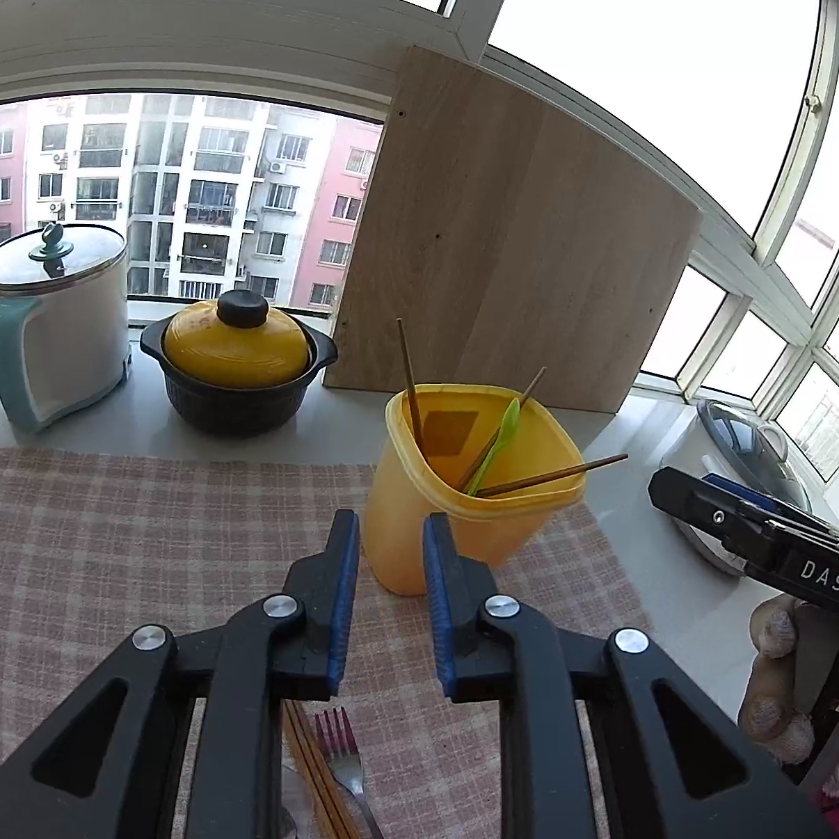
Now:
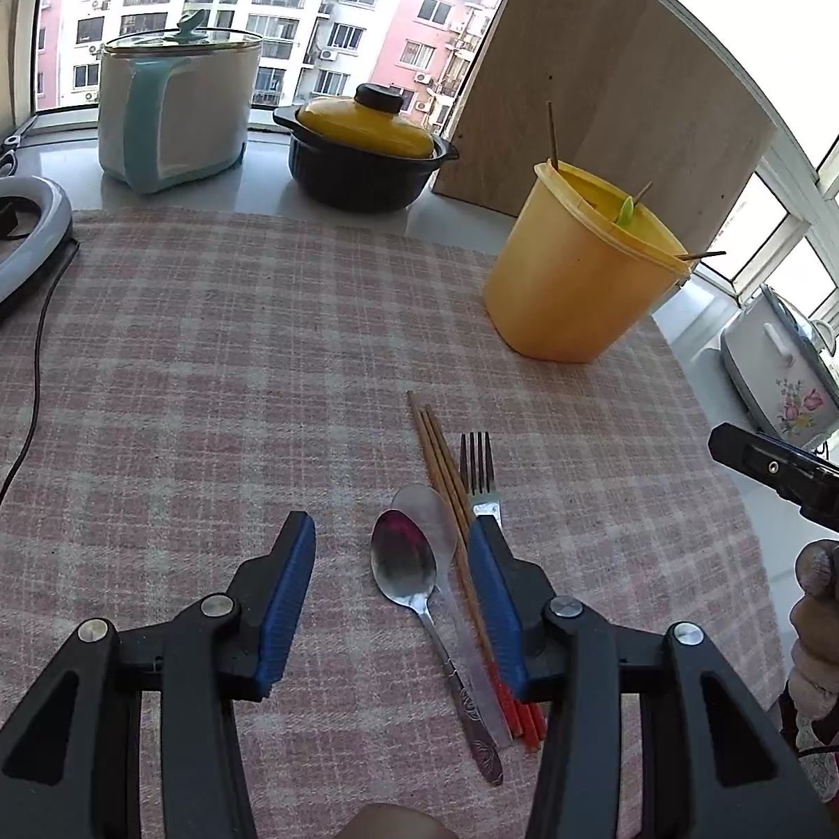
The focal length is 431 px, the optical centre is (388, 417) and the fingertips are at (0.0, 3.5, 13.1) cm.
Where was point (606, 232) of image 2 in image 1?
[451, 503]
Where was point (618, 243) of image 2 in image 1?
[467, 512]
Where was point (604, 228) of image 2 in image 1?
[449, 499]
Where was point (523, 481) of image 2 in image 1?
[389, 737]
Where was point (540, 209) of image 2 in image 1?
[391, 464]
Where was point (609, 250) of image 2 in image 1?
[461, 518]
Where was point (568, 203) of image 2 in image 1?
[411, 469]
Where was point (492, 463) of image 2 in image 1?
[351, 731]
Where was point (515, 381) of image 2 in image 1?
[389, 630]
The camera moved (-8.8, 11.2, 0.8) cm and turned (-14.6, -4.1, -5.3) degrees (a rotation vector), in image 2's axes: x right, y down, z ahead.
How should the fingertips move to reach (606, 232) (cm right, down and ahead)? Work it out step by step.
In image 1: (451, 503)
Lens distortion: too large to triangulate
Depth by eye ≈ 23.4 cm
Right of the camera ≈ 14.1 cm
Down from the camera ≈ -12.0 cm
From the fingertips = (right, down, depth) - fingertips = (14.1, -12.0, 23.4) - (0.0, 3.5, 13.1) = (14.1, -15.5, 10.3) cm
Is that point where the fingertips would close? no
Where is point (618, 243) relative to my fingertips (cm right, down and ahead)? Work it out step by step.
In image 1: (467, 512)
Lens distortion: too large to triangulate
Depth by eye ≈ 23.4 cm
Right of the camera ≈ 15.0 cm
Down from the camera ≈ -11.3 cm
From the fingertips = (right, down, depth) - fingertips = (15.0, -11.3, 23.4) - (0.0, 3.5, 13.1) = (15.0, -14.8, 10.3) cm
Is that point where the fingertips would close? no
